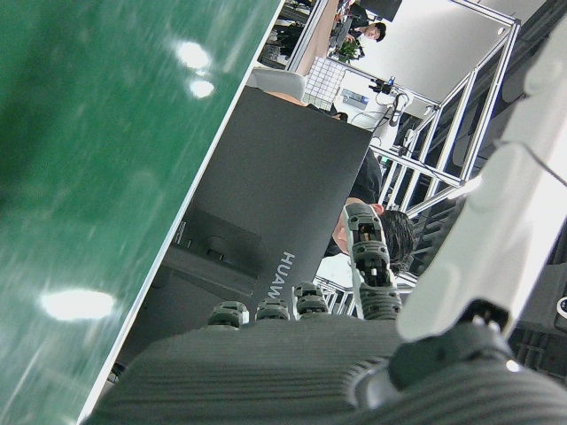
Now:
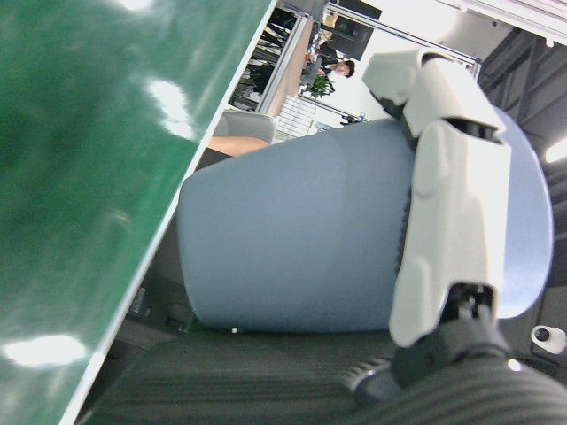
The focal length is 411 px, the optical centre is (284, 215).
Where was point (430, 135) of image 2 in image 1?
moved
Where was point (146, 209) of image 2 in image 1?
[214, 100]
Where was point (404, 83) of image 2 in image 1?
out of view
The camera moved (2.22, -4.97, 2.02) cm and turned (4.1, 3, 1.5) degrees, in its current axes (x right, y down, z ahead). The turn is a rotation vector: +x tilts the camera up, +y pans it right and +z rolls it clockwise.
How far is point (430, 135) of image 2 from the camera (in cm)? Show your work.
In image 1: it moved, so can't triangulate
Depth by eye ≈ 8.7 cm
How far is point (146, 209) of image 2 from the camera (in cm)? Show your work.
In image 1: (214, 100)
Lens distortion: small
Corrected for the turn = (214, 100) rotated by (-4.1, -3, -1.5) degrees = (190, 132)
Disparity in y = 132 − 209 = -77 px
Pixels from centre = 132 − 215 = -83 px
Depth = (focal length × move down − pixels from centre × move ahead) / disparity = (411 × (-4.97) − (-83) × 2.02) / (-77) = (-2042.67 − (-167.66)) / (-77) = -1875.01 / (-77) = 24.4 cm
